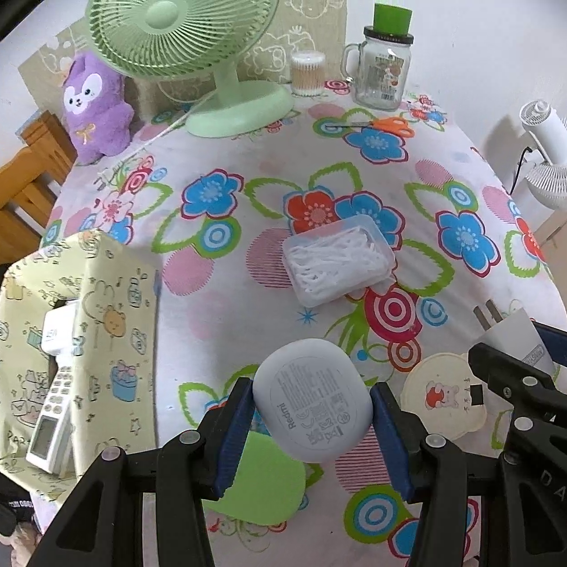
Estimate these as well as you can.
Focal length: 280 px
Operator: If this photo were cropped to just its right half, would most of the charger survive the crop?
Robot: yes
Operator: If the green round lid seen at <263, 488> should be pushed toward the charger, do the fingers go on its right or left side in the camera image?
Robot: left
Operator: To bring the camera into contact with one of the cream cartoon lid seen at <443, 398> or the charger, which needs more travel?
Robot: the cream cartoon lid
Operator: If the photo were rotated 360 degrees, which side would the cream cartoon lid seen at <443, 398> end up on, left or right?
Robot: right
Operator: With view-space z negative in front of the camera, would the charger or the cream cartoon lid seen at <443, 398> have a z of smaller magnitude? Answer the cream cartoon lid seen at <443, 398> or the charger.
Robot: the charger
